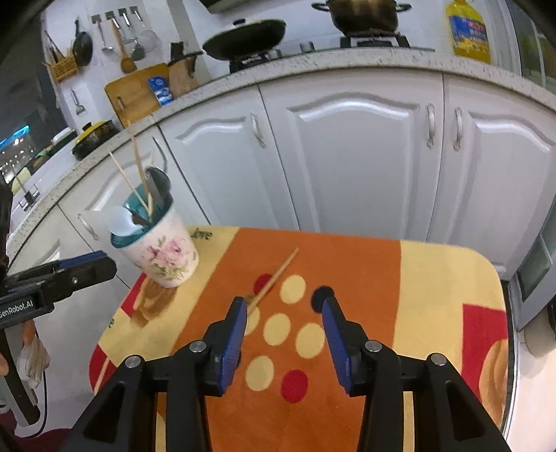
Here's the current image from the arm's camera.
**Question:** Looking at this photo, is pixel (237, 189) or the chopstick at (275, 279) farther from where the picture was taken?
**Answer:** Pixel (237, 189)

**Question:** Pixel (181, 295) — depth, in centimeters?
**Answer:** 30.7cm

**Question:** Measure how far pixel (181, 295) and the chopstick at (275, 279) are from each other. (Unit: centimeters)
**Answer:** 15.0cm

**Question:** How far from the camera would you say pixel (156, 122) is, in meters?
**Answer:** 0.669m

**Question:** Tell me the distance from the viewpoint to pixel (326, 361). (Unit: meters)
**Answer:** 0.189m

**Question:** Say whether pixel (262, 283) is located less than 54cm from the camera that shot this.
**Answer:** Yes

